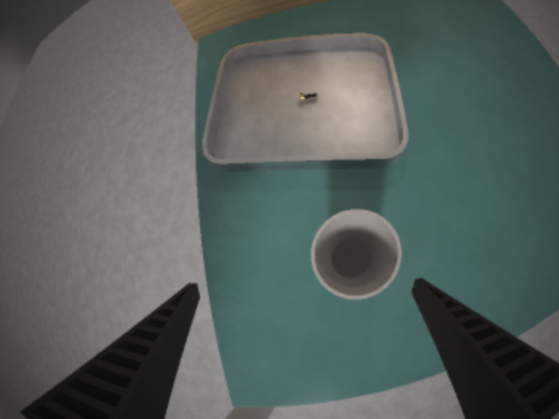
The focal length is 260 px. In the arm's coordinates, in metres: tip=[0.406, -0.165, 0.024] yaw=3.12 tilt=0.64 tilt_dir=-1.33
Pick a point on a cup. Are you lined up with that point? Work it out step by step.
Cup: at (356, 255)
Where the gripper would land, going straight down: (321, 283)
Gap right in the image ≈ 0.036 m
Gap up in the image ≈ 0.028 m
Image right, in the arm's axes = (cos(yaw), sin(yaw)) = (cos(3.12), sin(3.12)) = (-1.000, 0.022)
Image up, in the arm's axes = (-sin(yaw), cos(yaw)) = (-0.022, -1.000)
Move = gap right × image right + gap up × image up = 0.036 × (-1.000, 0.022) + 0.028 × (-0.022, -1.000) = (-0.037, -0.027) m
Goal = tip + move = (0.406, -0.165) + (-0.037, -0.027) = (0.369, -0.192) m
Distance to move = √((-0.037)² + (-0.027)²) = 0.046 m
Lined up (within 0.02 m)? 0.046 ≥ 0.02, so no
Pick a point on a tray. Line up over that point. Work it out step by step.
Tray: at (314, 125)
Where the gripper would land, going straight down: (321, 283)
Gap right in the image ≈ -0.011 m
Gap up in the image ≈ 0.213 m
Image right, in the arm's axes = (cos(yaw), sin(yaw)) = (cos(3.12), sin(3.12)) = (-1.000, 0.022)
Image up, in the arm's axes = (-sin(yaw), cos(yaw)) = (-0.022, -1.000)
Move = gap right × image right + gap up × image up = -0.011 × (-1.000, 0.022) + 0.213 × (-0.022, -1.000) = (0.006, -0.213) m
Goal = tip + move = (0.406, -0.165) + (0.006, -0.213) = (0.412, -0.378) m
Distance to move = √(0.006² + (-0.213)²) = 0.213 m
Already lined up (within 0.02 m)? 0.213 ≥ 0.02, so no
